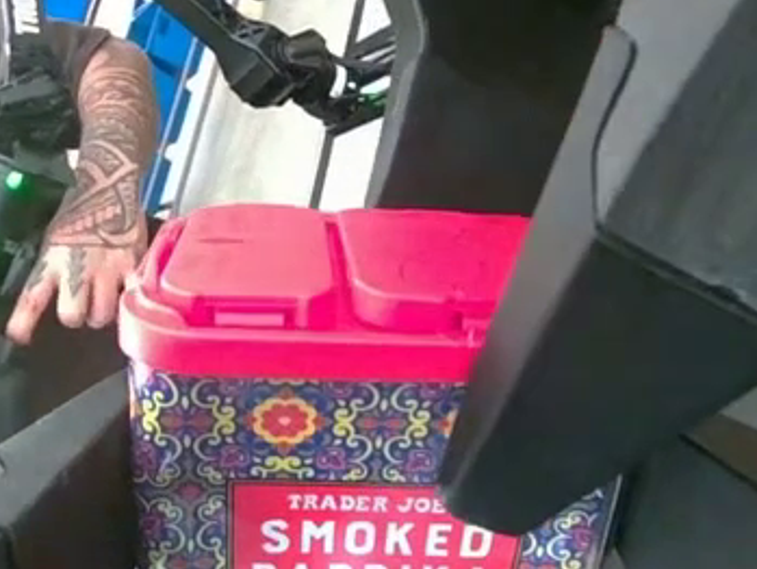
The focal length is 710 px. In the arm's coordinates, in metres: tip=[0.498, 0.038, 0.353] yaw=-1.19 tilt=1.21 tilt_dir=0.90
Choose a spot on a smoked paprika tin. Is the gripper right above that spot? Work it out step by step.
Smoked paprika tin: pixel (304, 315)
Where the gripper would land: (385, 391)
Gap right in the picture: about 0.017 m (as if seen from straight overhead; perspective puts the point's pixel left of the landing spot)
Gap up in the picture: about -0.004 m
Picture right, in the arm's axes = (cos(yaw), sin(yaw)) = (cos(-1.19), sin(-1.19)) = (0.372, -0.928)
Picture up, in the arm's axes = (-sin(yaw), cos(yaw)) = (0.928, 0.372)
Move = gap right * picture right + gap up * picture up = 0.017 * (0.372, -0.928) + (-0.004) * (0.928, 0.372) = (0.003, -0.017) m
Target = tip + move = (0.498, 0.038) + (0.003, -0.017) = (0.501, 0.021) m
Distance to move = sqrt(0.003^2 + (-0.017)^2) = 0.017 m
Lined up (within 0.02 m)? 0.017 < 0.02, so yes
